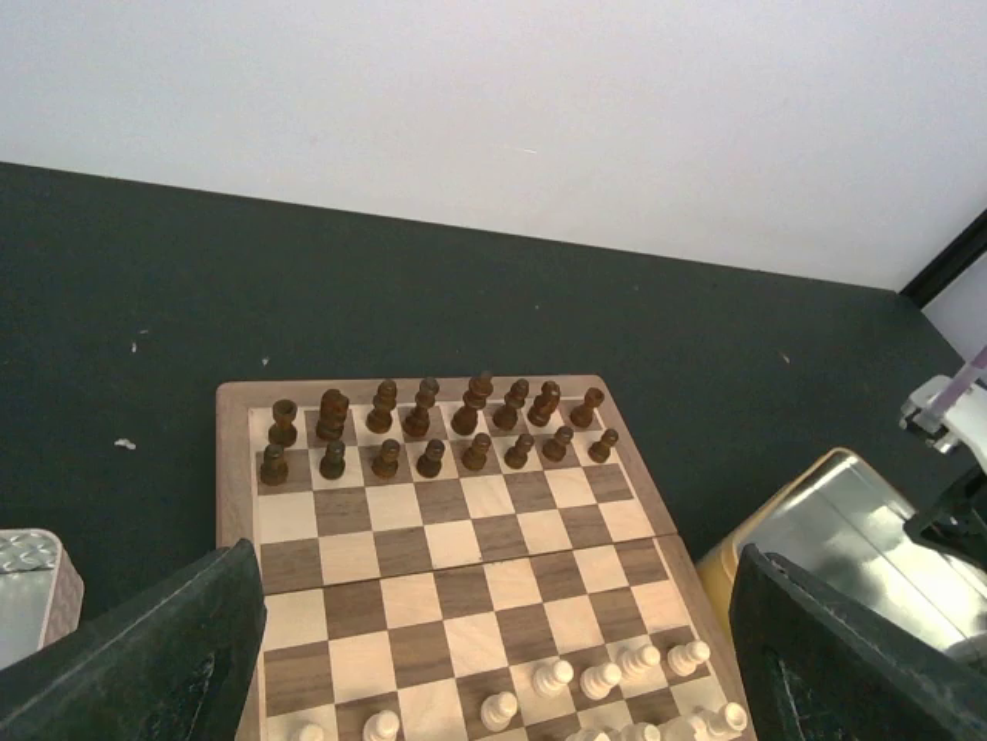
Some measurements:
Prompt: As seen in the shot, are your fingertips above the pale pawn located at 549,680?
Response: Yes.

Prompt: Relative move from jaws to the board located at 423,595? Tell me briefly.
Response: Estimate: 1.7 inches left, 7.2 inches down and 6.9 inches forward.

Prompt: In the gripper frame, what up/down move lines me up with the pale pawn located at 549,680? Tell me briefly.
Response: The gripper should go 8.1 inches down.

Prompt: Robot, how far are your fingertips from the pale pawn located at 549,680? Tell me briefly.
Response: Around 9.8 inches, I'd say.

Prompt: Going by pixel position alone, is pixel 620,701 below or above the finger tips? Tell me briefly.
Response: In the frame, pixel 620,701 is below the finger tips.

